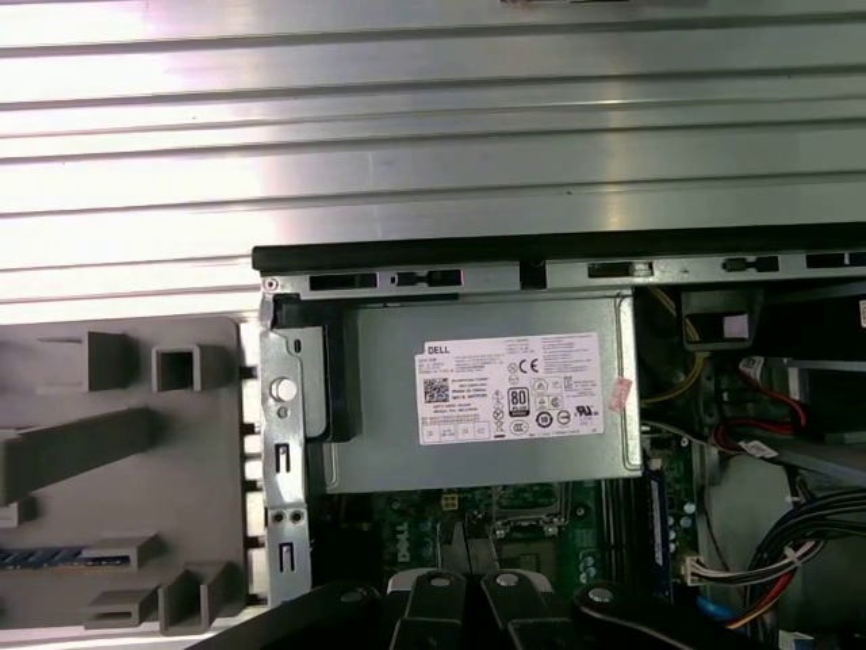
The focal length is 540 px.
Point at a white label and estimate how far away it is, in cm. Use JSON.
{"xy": [521, 386], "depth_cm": 22.4}
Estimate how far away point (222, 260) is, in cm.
38.2
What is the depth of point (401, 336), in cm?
22.3
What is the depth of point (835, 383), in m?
0.341
